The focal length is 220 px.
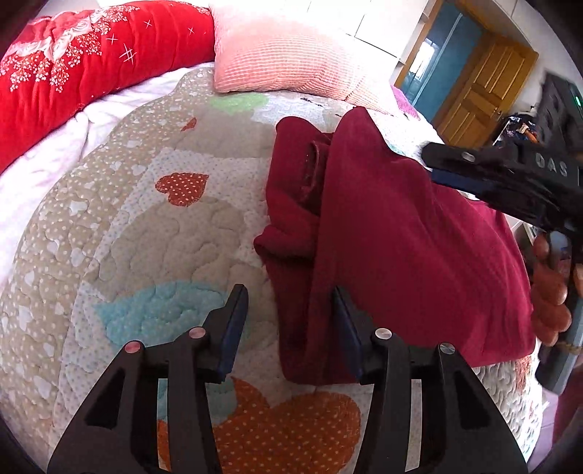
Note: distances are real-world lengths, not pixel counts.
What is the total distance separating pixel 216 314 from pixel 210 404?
0.177ft

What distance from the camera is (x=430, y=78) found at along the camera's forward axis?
6.309 feet

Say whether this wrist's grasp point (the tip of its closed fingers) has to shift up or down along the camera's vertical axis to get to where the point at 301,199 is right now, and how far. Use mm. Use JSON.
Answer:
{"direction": "up", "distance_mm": 62}

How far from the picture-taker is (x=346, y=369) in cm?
10.6

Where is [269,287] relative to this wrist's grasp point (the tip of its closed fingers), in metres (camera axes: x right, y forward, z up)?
(-0.012, 0.008, 0.005)

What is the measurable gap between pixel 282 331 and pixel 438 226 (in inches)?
6.99

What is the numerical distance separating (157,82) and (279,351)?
478mm

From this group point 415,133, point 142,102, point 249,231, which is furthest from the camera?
point 415,133

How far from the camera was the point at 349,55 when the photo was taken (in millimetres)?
303

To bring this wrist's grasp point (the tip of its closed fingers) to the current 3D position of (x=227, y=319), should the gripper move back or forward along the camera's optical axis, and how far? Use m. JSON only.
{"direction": "back", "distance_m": 0.044}

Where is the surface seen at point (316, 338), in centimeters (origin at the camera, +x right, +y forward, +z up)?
(1.4, 10.9, -5.2)

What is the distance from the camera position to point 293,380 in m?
0.105

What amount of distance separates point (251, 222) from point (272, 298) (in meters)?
0.059

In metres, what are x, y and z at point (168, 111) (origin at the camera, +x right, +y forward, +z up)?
(-0.157, 0.228, 0.169)

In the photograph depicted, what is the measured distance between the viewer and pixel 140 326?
0.327 feet

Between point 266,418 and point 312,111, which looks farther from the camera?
point 312,111

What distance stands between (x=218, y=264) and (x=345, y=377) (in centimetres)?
10.3

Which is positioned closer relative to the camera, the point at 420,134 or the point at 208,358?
the point at 208,358

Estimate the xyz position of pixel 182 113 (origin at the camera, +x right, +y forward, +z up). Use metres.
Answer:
(-0.136, 0.231, 0.161)

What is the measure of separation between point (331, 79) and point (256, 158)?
264 millimetres

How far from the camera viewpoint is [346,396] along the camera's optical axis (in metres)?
0.105

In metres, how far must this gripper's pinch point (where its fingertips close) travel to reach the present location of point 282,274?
0.016

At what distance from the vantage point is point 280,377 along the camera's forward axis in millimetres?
106

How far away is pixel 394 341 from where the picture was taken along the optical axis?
0.070 meters

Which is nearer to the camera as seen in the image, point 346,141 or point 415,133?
point 346,141

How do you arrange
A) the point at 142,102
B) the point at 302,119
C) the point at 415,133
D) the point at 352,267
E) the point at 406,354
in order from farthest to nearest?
1. the point at 415,133
2. the point at 142,102
3. the point at 302,119
4. the point at 352,267
5. the point at 406,354

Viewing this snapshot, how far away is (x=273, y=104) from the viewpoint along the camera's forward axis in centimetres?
28.4
